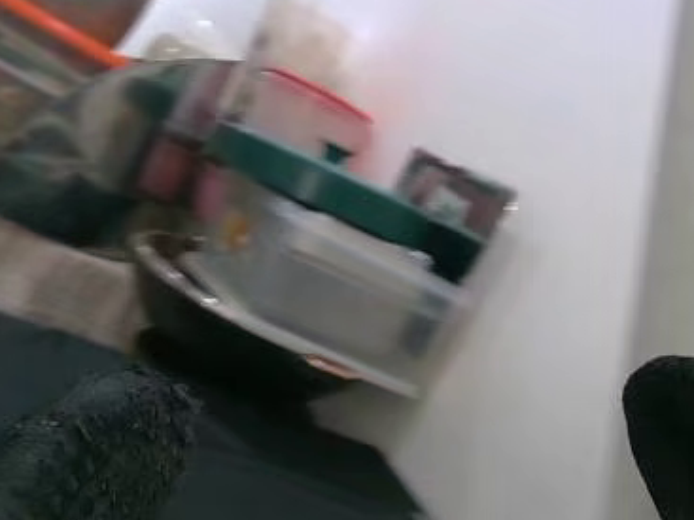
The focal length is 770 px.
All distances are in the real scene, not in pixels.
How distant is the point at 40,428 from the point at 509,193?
36.92 inches

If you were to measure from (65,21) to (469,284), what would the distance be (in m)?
0.66

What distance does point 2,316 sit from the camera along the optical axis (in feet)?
2.46

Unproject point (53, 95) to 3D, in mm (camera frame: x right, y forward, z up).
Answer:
(-400, 1062, 223)

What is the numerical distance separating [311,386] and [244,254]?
0.18m

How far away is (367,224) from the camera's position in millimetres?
934

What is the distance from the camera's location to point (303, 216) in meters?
0.88

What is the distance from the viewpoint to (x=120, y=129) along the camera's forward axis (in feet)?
3.74

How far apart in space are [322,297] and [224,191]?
242mm

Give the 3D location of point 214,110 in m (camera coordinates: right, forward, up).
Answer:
(-0.207, 1.218, 0.231)

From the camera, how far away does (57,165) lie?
107.7 centimetres

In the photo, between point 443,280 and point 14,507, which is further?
point 443,280

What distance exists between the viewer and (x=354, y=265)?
0.91m

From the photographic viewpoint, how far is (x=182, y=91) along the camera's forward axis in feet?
3.88

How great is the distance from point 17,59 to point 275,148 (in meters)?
0.39

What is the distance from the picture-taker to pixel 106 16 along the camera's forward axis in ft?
3.66

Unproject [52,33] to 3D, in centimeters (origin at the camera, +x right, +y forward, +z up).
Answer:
(-39.1, 103.7, 30.0)

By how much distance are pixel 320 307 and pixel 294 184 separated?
0.15m

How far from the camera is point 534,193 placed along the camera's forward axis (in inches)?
38.00
